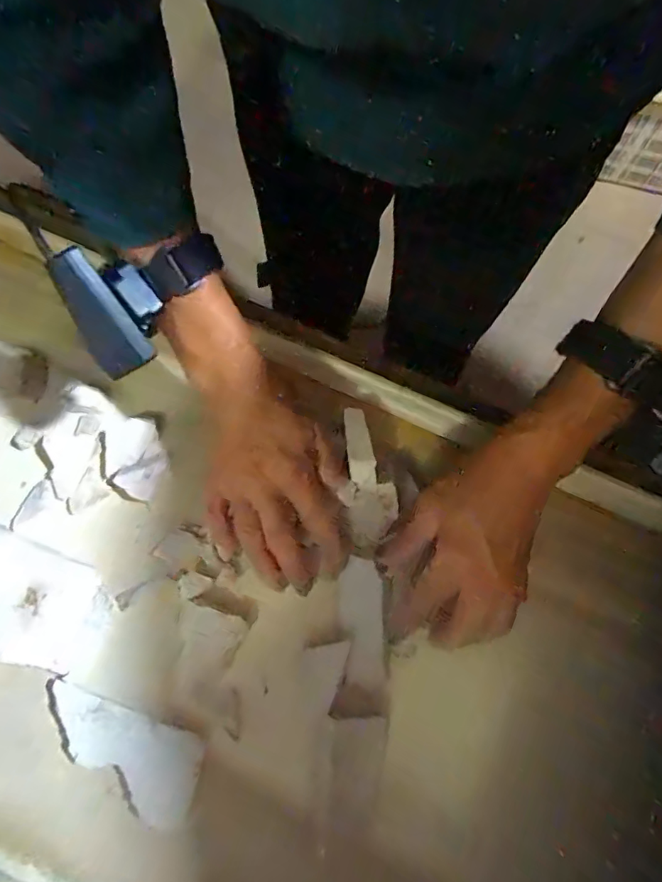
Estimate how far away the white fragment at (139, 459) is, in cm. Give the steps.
Edges: (138, 415), (138, 502)
Physical span ≈ 6.9 cm
Span in pixels = 502 - 415 = 87 px
Focal length ≈ 490 px
Depth = focal length * physical span / span in pixels = 490 * 6.9 / 87 = 38.9 cm
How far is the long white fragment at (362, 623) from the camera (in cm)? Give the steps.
Edges: (359, 557), (366, 690)
Physical span ≈ 9.5 cm
Span in pixels = sqrt((366 - 359)^2 + (690 - 557)^2) = 133 px
Depth = focal length * physical span / span in pixels = 490 * 9.5 / 133 = 35.0 cm
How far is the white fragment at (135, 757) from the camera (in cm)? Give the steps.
Edges: (46, 695), (203, 760)
Physical span ≈ 11.1 cm
Span in pixels = sqrt((203 - 46)^2 + (760 - 695)^2) = 170 px
Depth = focal length * physical span / span in pixels = 490 * 11.1 / 170 = 32.0 cm
